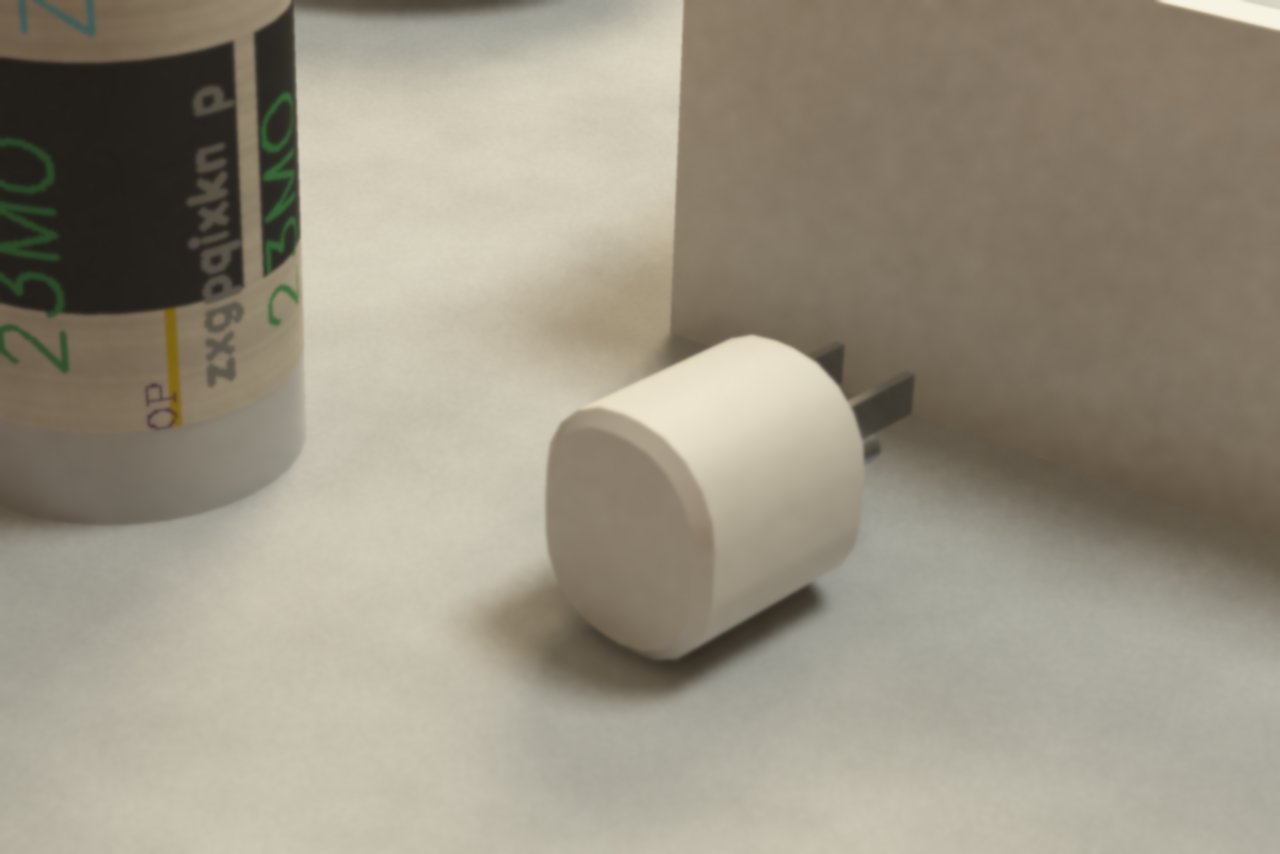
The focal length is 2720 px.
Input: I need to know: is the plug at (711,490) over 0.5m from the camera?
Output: no
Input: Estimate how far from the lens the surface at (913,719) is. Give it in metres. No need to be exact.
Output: 0.35m
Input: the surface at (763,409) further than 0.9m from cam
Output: no
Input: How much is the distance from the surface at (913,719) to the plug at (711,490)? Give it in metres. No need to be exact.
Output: 0.04m
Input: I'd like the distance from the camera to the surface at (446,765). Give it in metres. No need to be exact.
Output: 0.34m
